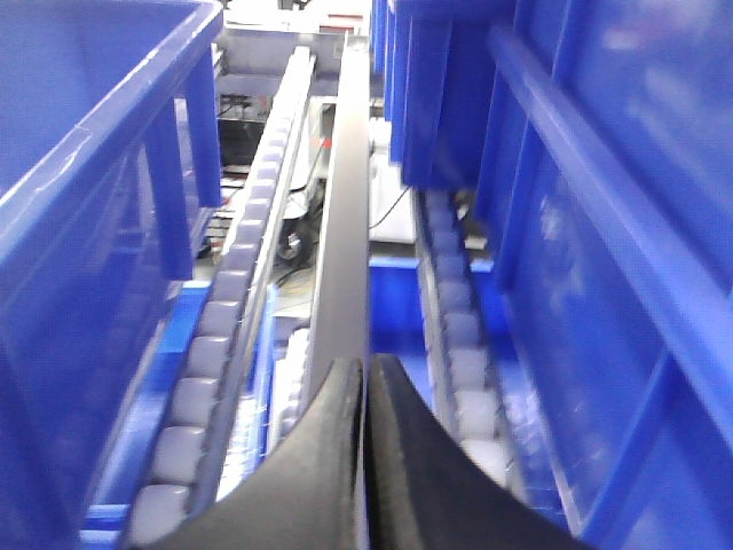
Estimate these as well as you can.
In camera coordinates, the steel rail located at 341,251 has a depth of 43.1 cm.
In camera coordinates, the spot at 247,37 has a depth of 92.7 cm.
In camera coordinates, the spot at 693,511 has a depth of 18.6 cm.
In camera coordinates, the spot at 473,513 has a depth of 6.3 cm.
